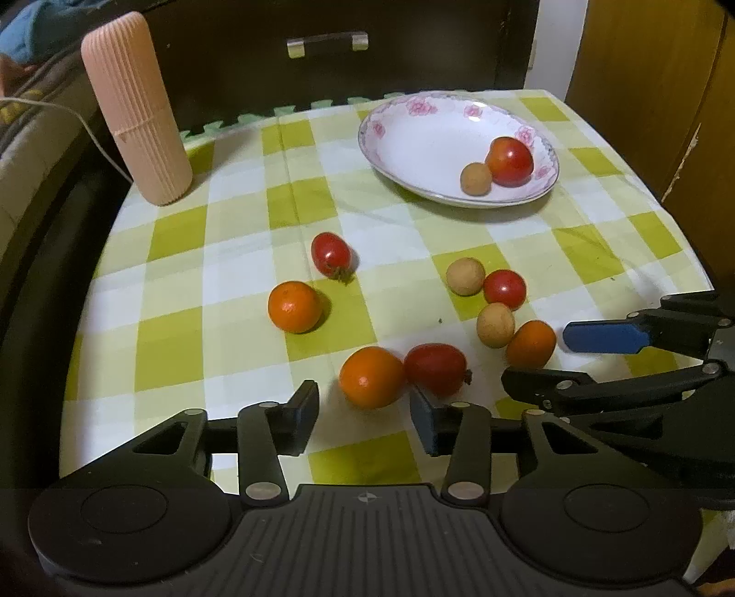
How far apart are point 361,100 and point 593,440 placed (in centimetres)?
42.6

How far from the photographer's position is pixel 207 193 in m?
0.29

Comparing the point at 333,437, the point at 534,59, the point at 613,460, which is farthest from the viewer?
the point at 534,59

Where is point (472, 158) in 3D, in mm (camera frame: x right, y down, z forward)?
(102, -147, 299)

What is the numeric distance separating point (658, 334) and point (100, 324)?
36.7cm

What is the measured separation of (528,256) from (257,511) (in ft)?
0.83

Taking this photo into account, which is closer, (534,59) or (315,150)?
(315,150)

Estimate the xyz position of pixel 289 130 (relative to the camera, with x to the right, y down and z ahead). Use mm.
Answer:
(-87, -200, 338)

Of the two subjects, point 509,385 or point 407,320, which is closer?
point 509,385

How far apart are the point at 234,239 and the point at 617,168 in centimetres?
42.6

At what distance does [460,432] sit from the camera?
0.09 meters

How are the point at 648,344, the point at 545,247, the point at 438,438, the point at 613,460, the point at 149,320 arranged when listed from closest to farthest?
the point at 613,460 → the point at 438,438 → the point at 648,344 → the point at 149,320 → the point at 545,247

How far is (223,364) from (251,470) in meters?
0.15

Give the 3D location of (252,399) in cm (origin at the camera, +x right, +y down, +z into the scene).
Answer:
(-6.8, 5.2, 19.1)

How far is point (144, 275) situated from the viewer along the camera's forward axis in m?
0.24

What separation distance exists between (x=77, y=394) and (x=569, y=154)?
0.53 metres

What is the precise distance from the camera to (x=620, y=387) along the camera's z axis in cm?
9.8

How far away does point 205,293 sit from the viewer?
0.754 feet

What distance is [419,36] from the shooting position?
0.31m

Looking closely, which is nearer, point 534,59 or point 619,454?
point 619,454

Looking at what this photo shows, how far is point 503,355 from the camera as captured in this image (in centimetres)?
20.6

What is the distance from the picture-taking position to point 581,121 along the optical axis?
1.155 feet

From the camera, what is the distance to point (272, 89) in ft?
1.13
